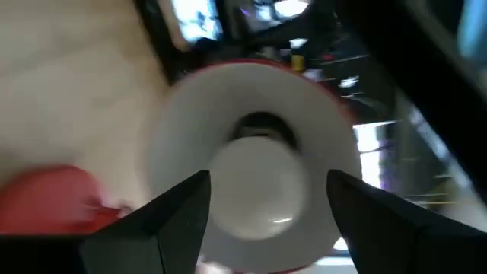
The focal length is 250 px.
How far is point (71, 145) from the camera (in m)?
0.344
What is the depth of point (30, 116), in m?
0.297
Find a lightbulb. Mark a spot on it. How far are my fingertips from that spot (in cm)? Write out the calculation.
Where the fingertips would meet: at (271, 180), depth ≈ 10.9 cm
Lightbulb: at (255, 186), depth ≈ 15.1 cm
Forward = object depth − fingertip depth = 15.1 − 10.9 = 4.2 cm
Right of the fingertips ≈ -0.6 cm
Down from the fingertips ≈ 1.1 cm
Distance = √(forward² + right² + down²) = √(4.2² + (-0.6)² + 1.1²) = 4.4 cm
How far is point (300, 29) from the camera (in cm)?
50.3
